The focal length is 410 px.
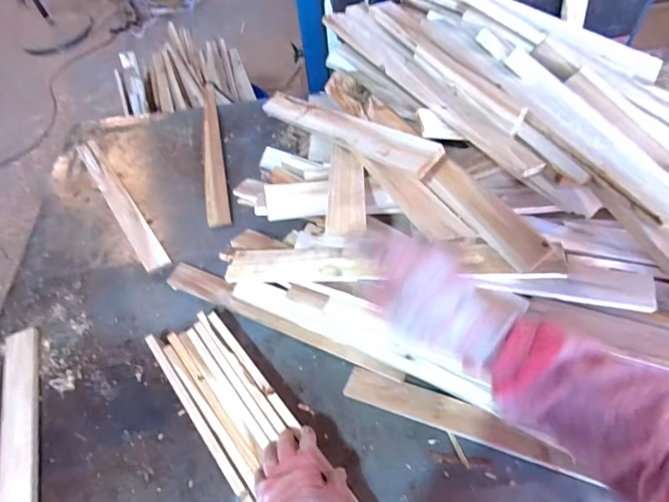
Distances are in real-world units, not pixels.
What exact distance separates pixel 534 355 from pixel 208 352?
0.516m

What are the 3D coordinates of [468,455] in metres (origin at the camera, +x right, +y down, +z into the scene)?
(0.197, 0.303, 0.598)

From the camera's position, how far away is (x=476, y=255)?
56.9 centimetres

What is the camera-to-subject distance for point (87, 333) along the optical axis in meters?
0.763

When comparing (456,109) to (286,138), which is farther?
(286,138)

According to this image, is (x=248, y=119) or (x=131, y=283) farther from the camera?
(x=248, y=119)

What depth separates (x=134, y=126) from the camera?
1153mm

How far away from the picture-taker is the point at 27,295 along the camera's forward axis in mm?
811

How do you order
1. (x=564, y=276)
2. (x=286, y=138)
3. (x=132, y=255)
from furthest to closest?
(x=286, y=138)
(x=132, y=255)
(x=564, y=276)

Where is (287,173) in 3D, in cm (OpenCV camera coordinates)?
(-8.6, -14.2, 74.3)

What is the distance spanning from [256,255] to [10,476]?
20.22 inches

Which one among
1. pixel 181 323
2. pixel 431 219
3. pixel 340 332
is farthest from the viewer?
pixel 181 323

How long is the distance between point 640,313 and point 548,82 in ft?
1.150

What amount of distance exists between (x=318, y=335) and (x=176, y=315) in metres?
0.298

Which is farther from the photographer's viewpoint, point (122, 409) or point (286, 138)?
point (286, 138)

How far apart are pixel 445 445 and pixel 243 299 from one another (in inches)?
15.95

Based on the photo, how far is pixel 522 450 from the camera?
1.882ft

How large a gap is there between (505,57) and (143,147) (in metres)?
0.885

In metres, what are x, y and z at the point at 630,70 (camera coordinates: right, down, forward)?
(0.521, -0.319, 0.720)

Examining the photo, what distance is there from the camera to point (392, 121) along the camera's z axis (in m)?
0.653

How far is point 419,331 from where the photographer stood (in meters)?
0.346

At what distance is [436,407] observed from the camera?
62.2cm

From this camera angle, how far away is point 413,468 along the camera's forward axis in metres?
0.595
